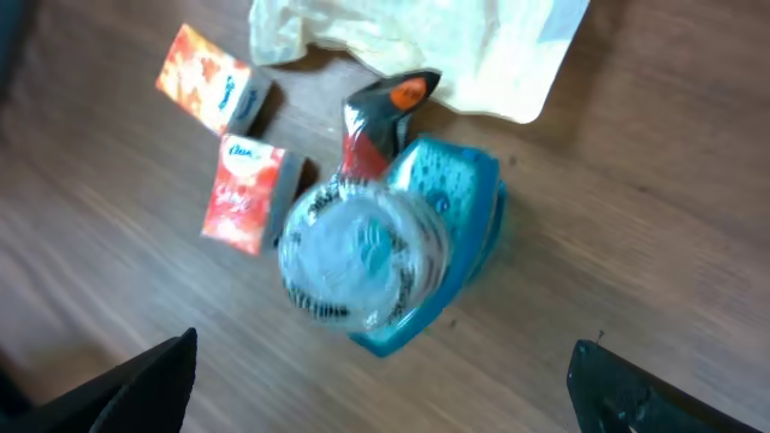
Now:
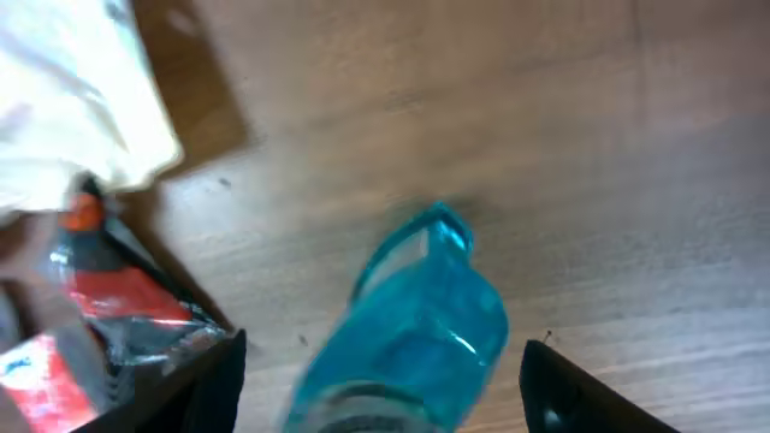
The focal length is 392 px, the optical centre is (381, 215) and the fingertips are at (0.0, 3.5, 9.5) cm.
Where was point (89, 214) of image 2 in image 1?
[412, 100]
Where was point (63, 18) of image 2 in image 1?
out of view
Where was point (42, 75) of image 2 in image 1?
out of view
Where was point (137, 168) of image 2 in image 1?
[469, 96]
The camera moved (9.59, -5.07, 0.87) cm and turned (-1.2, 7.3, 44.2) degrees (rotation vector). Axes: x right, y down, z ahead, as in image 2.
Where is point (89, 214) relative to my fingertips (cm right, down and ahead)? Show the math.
Same point in image 1: (412, 100)
Lens distortion: small
With the camera's turn undone = (412, 100) rotated by (1.2, -7.3, -44.2) degrees = (273, 120)
Shift in x = 273 - 89 = 184 px
Pixels from centre = 273 - 381 = -108 px
Depth = (focal length · move right - pixels from centre · move ahead) / shift = (392 · 9.59 - (-108) · 0.87) / 184 = (3759.28 - (-93.96)) / 184 = 3853.24 / 184 = 20.9 cm
Right of the camera ≈ -15.8 cm
Down from the camera ≈ 0.0 cm
Offset = (right, down, depth) - fingertips = (-15.8, 0.0, 20.9) - (0.0, 3.5, 9.5) = (-15.8, -3.5, 11.4) cm
Between the fingers? no
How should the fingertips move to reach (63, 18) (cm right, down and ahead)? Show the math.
Same point in image 1: out of view, so can't triangulate
Estimated depth ≈ 19.4 cm
Right of the camera ≈ -16.0 cm
Down from the camera ≈ -9.9 cm
Offset = (right, down, depth) - fingertips = (-16.0, -9.9, 19.4) - (0.0, 3.5, 9.5) = (-16.0, -13.4, 9.9) cm
Between the fingers? no
